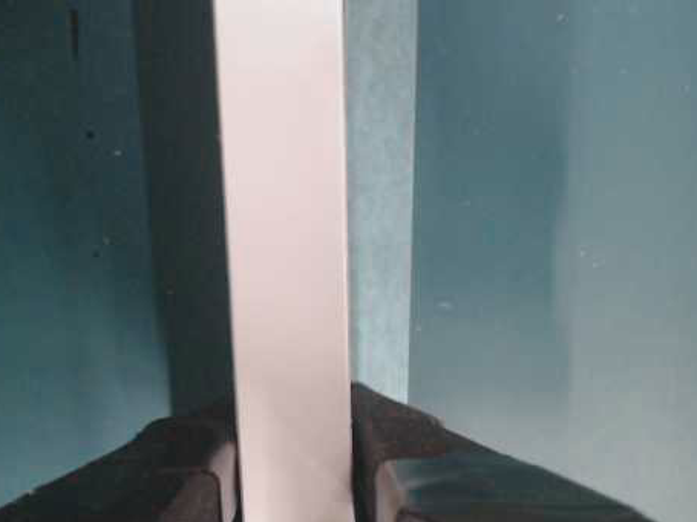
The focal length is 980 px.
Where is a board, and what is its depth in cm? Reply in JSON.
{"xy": [285, 230], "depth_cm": 12.0}
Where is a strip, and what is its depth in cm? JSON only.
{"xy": [383, 184], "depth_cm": 14.7}
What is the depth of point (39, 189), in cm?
14.8
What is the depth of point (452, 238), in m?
0.150
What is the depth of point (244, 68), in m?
0.116
